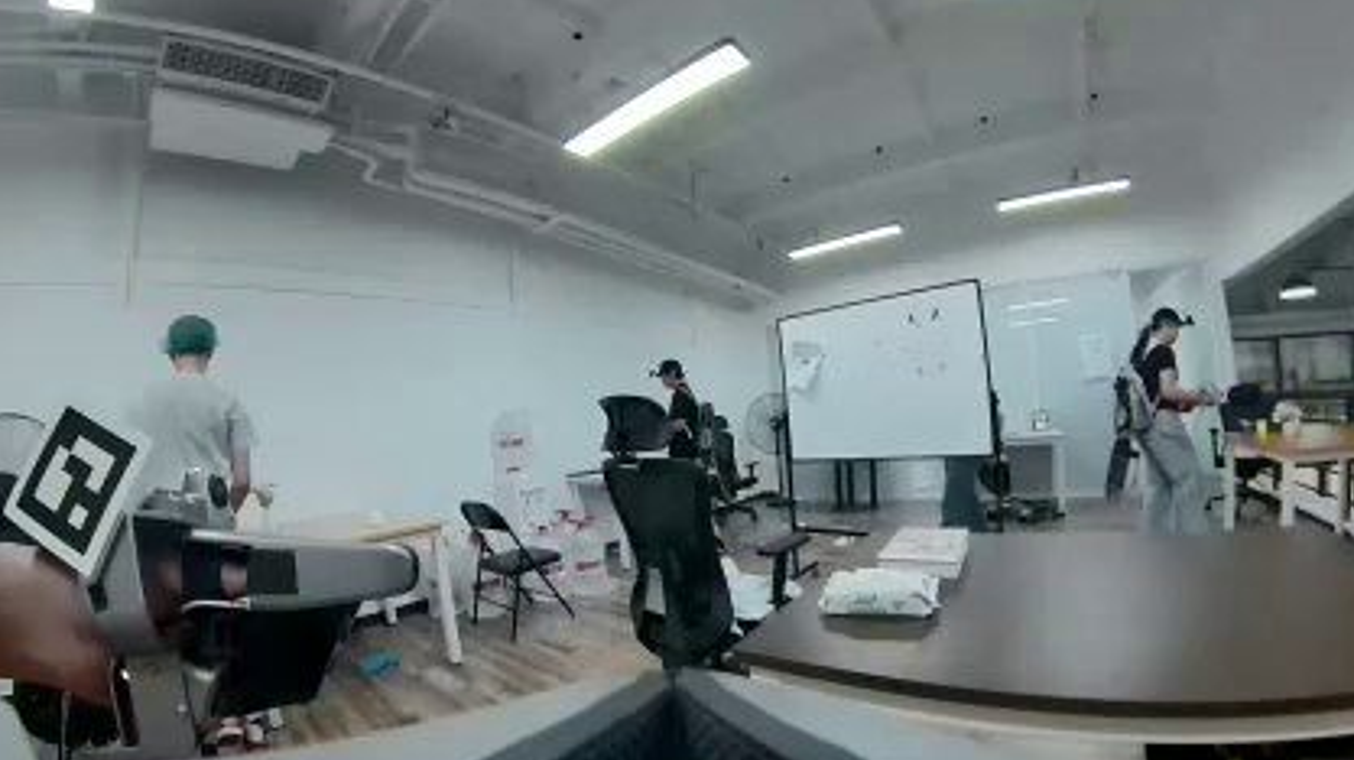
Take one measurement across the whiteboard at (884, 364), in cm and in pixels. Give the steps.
True size: about 88.3 cm
Opposite edges: (880, 298), (890, 457)
Size in the image = sqrt((890 - 880)^2 + (457 - 298)^2) = 159 px
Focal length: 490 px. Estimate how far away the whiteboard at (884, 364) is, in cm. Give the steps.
Distance from the camera = focal length * true size / size in the image = 490 * 88.3 / 159 = 272.1 cm
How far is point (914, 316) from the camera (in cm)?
242.3
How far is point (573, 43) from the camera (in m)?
2.727
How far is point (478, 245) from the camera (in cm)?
354.0
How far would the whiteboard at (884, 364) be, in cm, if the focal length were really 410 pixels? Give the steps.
Distance from the camera = focal length * true size / size in the image = 410 * 88.3 / 159 = 227.7 cm
